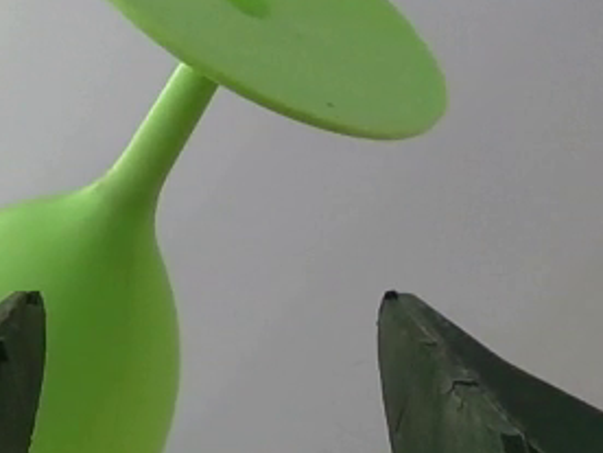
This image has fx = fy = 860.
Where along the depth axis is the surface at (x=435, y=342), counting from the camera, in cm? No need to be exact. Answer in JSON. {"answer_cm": 12}
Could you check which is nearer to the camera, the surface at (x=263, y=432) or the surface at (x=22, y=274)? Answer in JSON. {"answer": "surface at (x=22, y=274)"}
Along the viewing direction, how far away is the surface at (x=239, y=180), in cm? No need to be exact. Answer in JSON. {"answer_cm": 83}
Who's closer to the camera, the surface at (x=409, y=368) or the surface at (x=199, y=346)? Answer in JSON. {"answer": "surface at (x=409, y=368)"}
